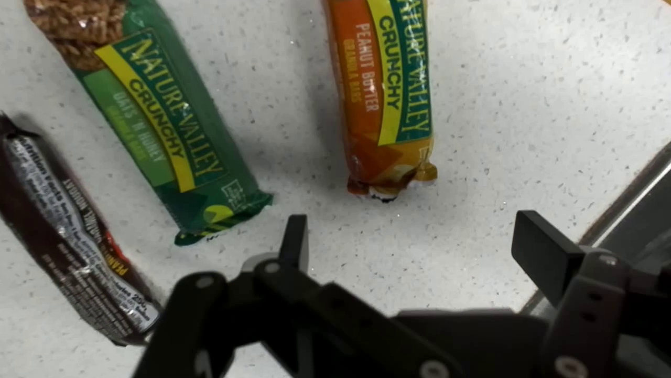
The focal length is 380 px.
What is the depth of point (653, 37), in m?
0.18
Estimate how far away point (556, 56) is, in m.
0.18
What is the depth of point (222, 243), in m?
0.21
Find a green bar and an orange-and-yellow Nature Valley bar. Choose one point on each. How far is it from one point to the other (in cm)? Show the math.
Green bar: pixel (167, 121), depth: about 16.1 cm
Orange-and-yellow Nature Valley bar: pixel (386, 94), depth: about 15.9 cm
Difference across the image: about 9.2 cm
Depth difference = 16.1 - 15.9 = 0.2 cm
Total distance = sqrt(difference across the image^2 + depth difference^2) = sqrt(9.2^2 + 0.2^2) = 9.2 cm
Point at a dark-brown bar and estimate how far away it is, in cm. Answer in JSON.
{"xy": [67, 237], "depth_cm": 18.4}
